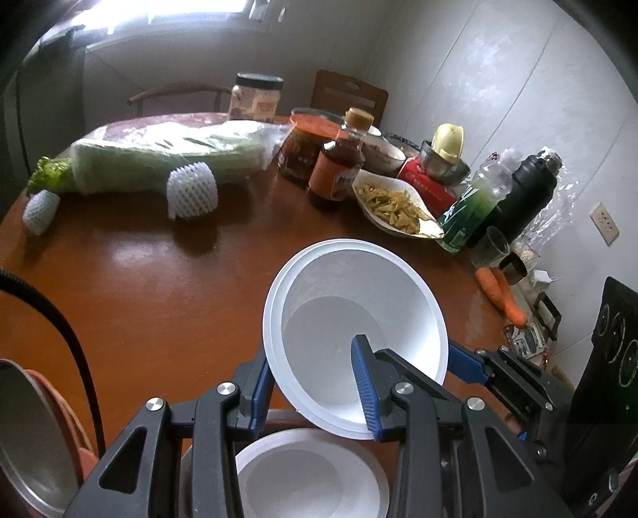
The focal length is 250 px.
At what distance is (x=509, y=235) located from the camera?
38.5 cm

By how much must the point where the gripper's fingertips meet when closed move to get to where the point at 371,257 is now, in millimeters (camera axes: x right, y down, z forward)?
(34, -48, 19)

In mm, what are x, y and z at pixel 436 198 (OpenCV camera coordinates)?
(236, -158, 425)

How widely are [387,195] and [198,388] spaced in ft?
1.286

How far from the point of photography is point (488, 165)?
11.39 inches

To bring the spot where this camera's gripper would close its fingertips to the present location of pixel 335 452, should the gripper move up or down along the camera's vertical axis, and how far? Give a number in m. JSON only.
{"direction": "down", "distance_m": 0.080}

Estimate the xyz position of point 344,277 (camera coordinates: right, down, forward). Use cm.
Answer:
(1.8, 0.0, 15.9)

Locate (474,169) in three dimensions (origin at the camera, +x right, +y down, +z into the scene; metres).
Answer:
(0.615, -0.425, 0.740)

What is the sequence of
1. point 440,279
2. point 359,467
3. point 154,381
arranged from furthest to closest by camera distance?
point 440,279
point 154,381
point 359,467

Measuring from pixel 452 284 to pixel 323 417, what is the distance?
354 mm

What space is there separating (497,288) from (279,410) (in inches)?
16.56

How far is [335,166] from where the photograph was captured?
0.297m

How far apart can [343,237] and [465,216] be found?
221 mm

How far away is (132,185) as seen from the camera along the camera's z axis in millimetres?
235

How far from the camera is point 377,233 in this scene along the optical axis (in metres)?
0.363

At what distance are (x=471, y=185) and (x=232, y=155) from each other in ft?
1.198

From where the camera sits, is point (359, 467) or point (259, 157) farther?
point (259, 157)

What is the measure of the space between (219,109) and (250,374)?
4.140 ft

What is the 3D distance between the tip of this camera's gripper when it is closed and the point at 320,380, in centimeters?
2.9

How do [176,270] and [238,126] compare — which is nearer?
[176,270]

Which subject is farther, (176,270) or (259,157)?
(259,157)

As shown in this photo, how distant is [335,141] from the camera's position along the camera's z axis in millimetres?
289

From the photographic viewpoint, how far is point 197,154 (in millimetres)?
239

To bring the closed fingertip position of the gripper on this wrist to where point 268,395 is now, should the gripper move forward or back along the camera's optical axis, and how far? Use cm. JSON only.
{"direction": "back", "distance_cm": 4.5}

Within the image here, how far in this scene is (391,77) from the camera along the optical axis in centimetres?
91.4

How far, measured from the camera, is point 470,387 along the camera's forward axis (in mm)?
253

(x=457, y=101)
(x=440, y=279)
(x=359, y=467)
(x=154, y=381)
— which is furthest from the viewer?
(x=457, y=101)
